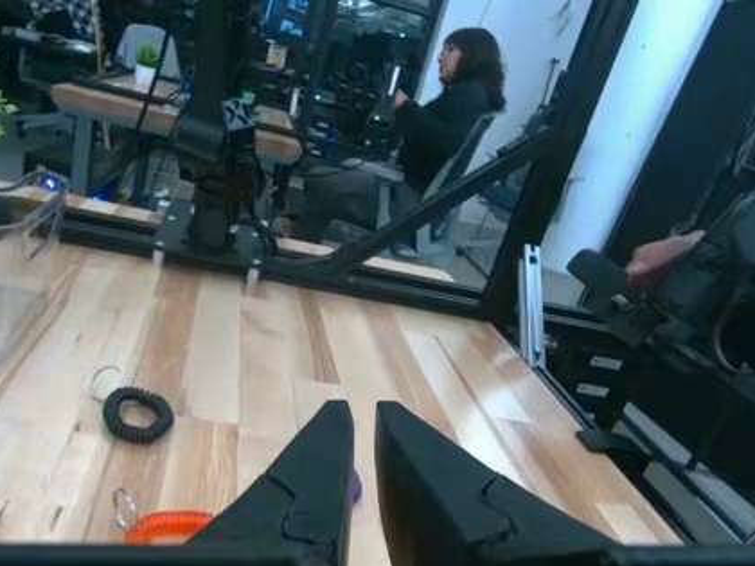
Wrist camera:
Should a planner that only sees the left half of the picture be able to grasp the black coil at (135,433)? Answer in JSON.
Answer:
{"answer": "yes"}
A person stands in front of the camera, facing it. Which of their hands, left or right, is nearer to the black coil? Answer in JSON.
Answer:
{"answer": "right"}
